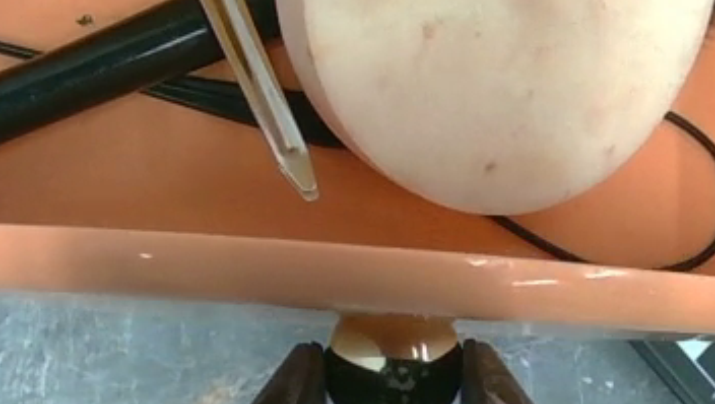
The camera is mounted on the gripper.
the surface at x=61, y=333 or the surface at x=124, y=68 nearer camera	surface at x=124, y=68
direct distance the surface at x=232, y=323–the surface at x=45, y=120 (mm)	191
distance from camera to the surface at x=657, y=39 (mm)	140
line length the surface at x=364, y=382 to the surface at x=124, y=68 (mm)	75
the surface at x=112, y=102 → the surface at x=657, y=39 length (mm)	101
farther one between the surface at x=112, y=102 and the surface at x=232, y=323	surface at x=232, y=323
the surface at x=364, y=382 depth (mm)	137
